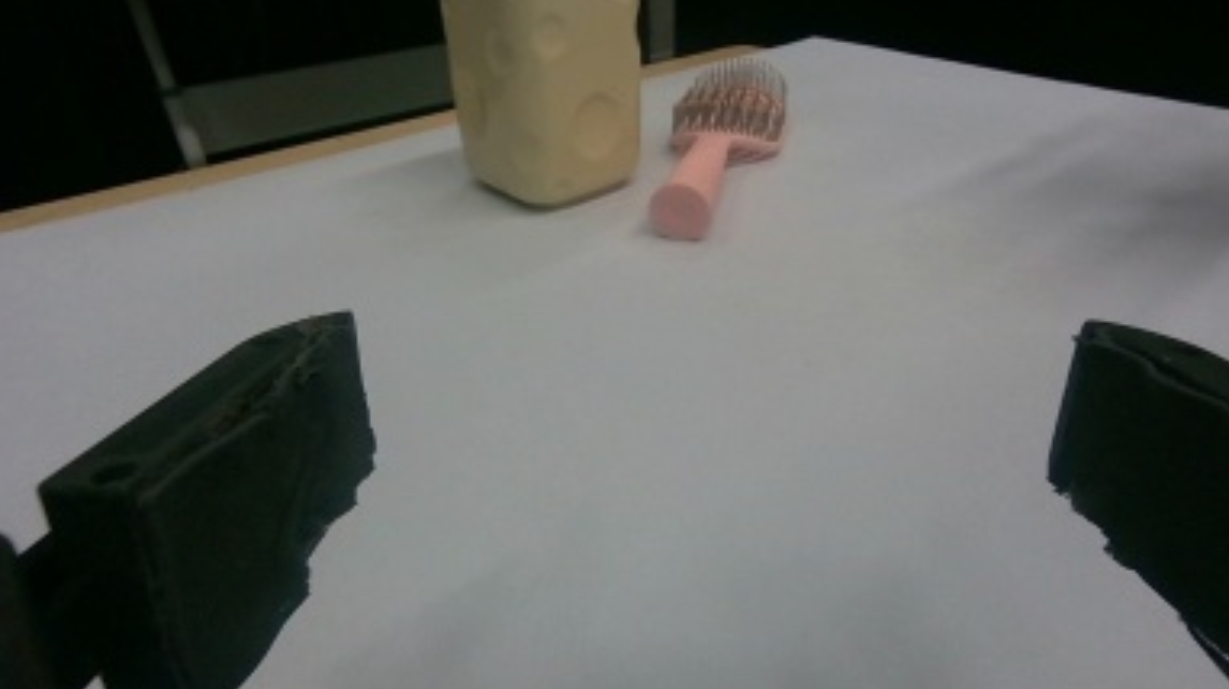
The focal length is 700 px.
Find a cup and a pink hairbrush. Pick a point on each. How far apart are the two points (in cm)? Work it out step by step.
Cup: at (542, 17), depth ≈ 31.9 cm
Pink hairbrush: at (731, 107), depth ≈ 43.0 cm
Offset in the image plane ≈ 10.1 cm
Depth offset = 43.0 - 31.9 = 11.1 cm
Total distance = √(offset in the image plane² + depth offset²) = √(10.1² + 11.1²) = 15.0 cm
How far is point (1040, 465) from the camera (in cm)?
21.5
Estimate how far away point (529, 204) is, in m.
0.381
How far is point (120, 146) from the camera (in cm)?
145.9
